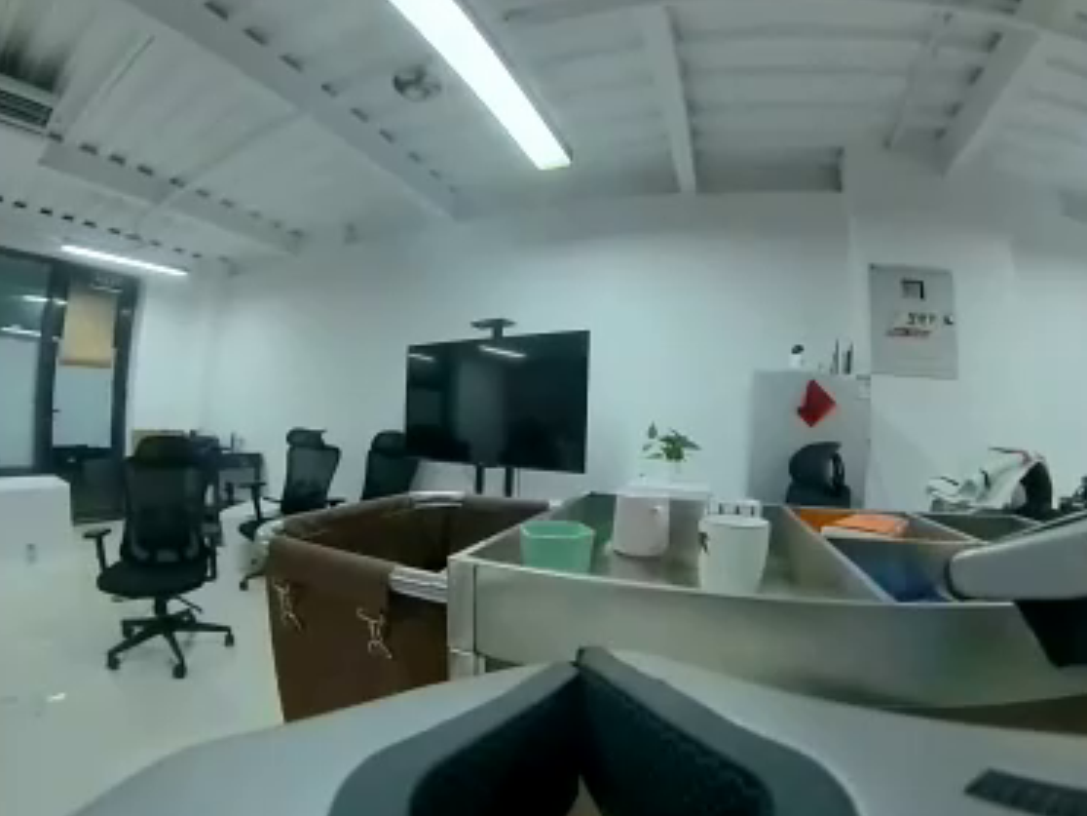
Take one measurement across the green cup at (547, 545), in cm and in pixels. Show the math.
Real span: about 6.8 cm
Edge pixels: (521, 545), (594, 545)
Span in pixels = 594 - 521 = 73 px
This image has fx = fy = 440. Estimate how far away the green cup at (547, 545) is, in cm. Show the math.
Depth = focal length * real span / span in pixels = 440 * 6.8 / 73 = 41.0 cm
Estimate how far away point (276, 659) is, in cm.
43.9
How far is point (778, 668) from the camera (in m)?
0.27
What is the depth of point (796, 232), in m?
2.25
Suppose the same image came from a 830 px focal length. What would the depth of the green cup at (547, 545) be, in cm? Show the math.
Depth = focal length * real span / span in pixels = 830 * 6.8 / 73 = 77.3 cm
